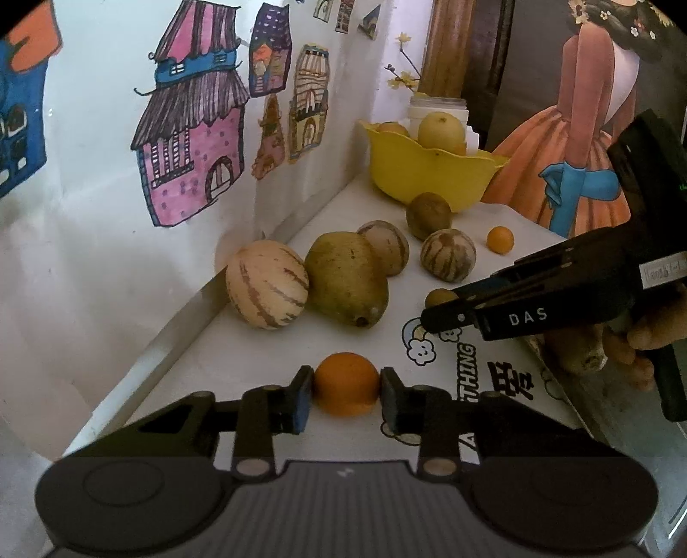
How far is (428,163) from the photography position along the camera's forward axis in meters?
0.347

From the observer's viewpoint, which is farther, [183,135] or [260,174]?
[260,174]

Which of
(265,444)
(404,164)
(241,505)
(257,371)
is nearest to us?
(241,505)

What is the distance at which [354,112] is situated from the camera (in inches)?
14.51

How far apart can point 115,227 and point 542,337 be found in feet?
0.916

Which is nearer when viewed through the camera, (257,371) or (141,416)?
(141,416)

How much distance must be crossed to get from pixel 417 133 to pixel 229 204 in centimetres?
26.0

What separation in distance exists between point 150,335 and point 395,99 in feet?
1.601

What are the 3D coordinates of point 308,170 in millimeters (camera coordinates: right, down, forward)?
(-35, -119, 280)

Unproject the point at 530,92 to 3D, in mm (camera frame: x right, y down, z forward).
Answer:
(439, -484, 541)

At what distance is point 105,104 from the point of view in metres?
0.071

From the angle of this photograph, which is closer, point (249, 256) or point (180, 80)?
point (180, 80)

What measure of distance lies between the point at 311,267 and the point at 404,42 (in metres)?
0.466

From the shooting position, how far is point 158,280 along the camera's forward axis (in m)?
0.129

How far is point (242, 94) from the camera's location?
144 millimetres

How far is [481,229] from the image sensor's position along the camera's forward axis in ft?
1.354

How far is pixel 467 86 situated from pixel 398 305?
2.145ft

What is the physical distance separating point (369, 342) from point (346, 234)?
0.238ft

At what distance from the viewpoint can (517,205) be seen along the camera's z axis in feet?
2.347

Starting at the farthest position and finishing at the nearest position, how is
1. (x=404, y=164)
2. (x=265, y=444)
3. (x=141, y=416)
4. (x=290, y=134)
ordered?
(x=404, y=164) > (x=290, y=134) > (x=141, y=416) > (x=265, y=444)

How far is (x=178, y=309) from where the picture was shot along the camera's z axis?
0.146 metres

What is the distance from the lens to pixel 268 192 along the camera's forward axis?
212mm

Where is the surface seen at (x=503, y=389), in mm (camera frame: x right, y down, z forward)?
(105, 61, 186)
